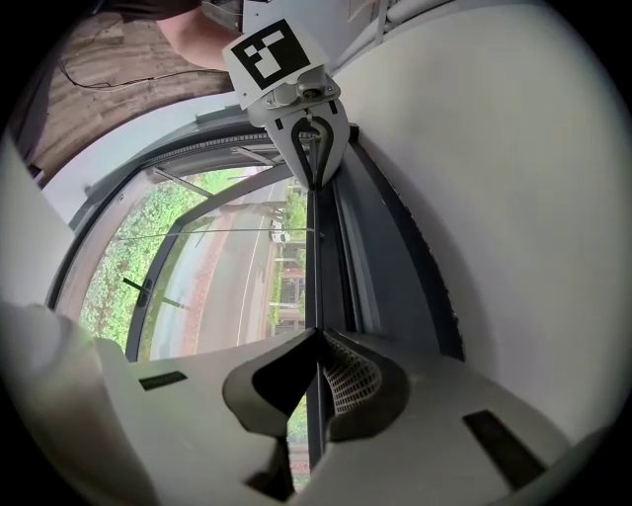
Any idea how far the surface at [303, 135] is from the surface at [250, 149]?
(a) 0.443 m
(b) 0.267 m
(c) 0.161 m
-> c
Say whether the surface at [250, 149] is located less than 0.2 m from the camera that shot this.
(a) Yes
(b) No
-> b
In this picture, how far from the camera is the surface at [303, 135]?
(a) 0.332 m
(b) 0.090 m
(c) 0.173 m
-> a
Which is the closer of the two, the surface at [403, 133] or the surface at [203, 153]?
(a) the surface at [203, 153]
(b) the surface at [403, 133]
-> b
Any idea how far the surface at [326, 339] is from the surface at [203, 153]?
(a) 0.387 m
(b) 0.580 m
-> b
